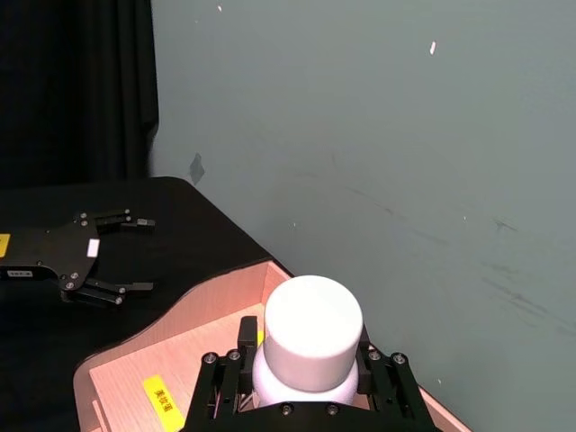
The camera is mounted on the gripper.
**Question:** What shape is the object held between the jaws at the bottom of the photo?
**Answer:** Rounded and cylindrical

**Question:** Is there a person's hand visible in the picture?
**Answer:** No, there isn't.

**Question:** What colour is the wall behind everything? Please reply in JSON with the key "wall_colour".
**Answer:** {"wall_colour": "grey"}

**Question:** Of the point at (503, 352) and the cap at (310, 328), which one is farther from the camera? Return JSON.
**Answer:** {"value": "point at (503, 352)"}

